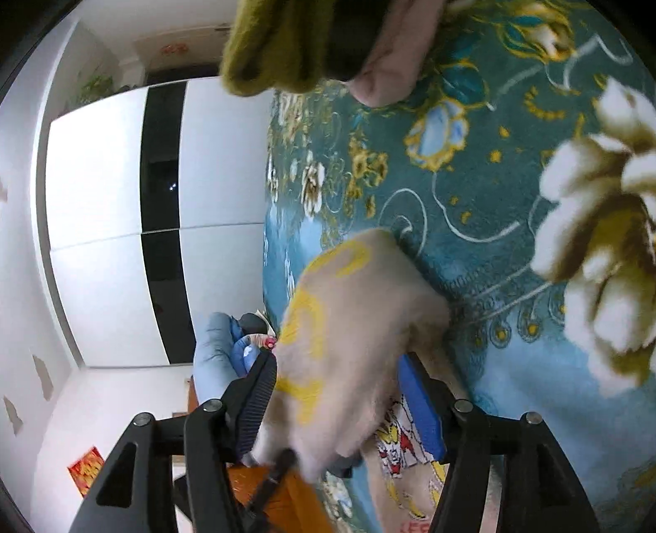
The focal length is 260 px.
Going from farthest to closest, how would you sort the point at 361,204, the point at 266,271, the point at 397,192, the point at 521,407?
the point at 266,271
the point at 361,204
the point at 397,192
the point at 521,407

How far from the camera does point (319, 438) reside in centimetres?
19.1

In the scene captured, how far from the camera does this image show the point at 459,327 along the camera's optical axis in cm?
19.0

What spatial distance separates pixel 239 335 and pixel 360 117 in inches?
48.64

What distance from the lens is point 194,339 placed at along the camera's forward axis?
1.760 metres

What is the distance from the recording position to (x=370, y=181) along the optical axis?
0.320m

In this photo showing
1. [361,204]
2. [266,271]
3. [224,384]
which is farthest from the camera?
[266,271]

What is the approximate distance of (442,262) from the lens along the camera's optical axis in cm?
21.0

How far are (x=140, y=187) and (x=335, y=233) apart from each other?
165.1 cm

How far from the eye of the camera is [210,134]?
4.611 ft

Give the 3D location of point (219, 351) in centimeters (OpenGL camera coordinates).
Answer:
(-50.9, -38.8, -105.6)

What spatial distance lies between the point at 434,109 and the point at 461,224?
0.373 ft

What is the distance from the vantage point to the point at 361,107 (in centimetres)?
31.7

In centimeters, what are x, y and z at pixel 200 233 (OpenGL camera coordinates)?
(-87.2, 23.9, -157.1)

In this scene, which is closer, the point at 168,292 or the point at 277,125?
the point at 277,125

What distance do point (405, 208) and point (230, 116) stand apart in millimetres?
1674

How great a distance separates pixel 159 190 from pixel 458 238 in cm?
180.7

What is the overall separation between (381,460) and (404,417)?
5.20 inches

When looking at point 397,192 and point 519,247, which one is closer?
point 519,247

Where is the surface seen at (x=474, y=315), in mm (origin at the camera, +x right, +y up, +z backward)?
(117, -38, -175)

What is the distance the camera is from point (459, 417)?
0.211ft

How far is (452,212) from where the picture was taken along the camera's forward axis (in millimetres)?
192
